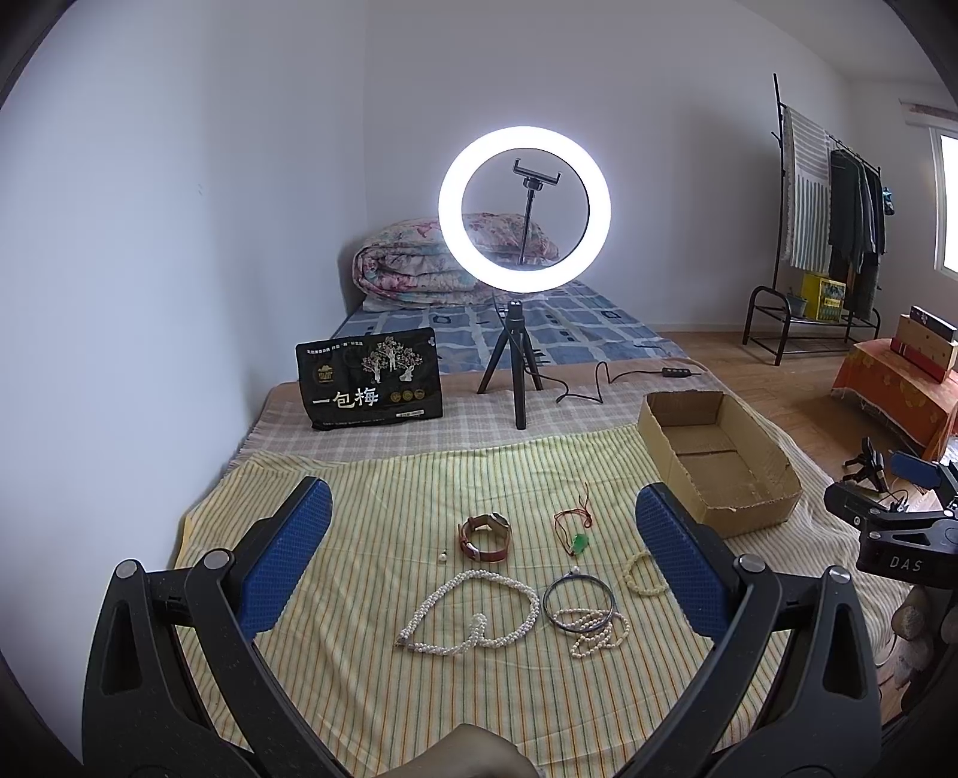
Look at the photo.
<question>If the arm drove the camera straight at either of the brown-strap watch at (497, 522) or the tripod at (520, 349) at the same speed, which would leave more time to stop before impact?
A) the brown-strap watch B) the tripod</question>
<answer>B)</answer>
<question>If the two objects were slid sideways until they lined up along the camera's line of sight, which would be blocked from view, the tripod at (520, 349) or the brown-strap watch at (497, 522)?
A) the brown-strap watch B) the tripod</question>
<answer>B)</answer>
